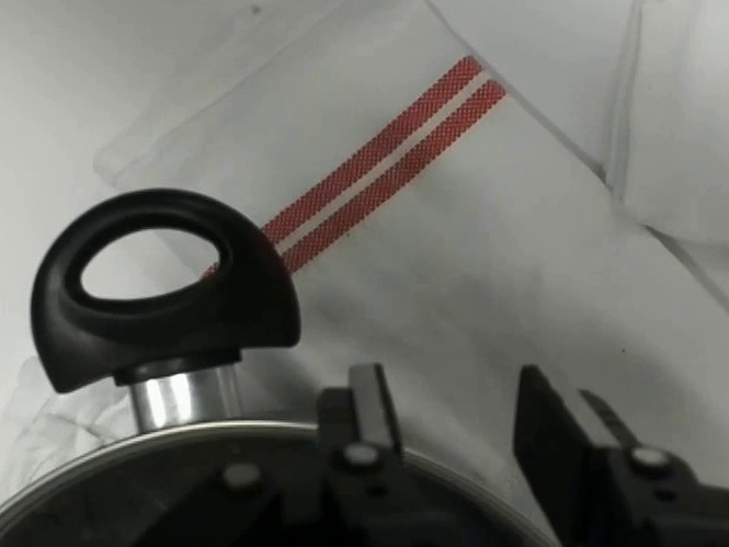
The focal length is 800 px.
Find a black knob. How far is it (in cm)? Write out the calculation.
Pixel: (140, 340)
Opposite edges: (30, 308), (278, 257)
Size in the image = sqrt((278 - 30)^2 + (308 - 257)^2) = 253 px
True size: about 7.7 cm
Depth = focal length * true size / size in the image = 800 * 7.7 / 253 = 24.3 cm
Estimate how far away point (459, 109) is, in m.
0.348
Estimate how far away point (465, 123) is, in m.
0.348
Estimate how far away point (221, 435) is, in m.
0.235
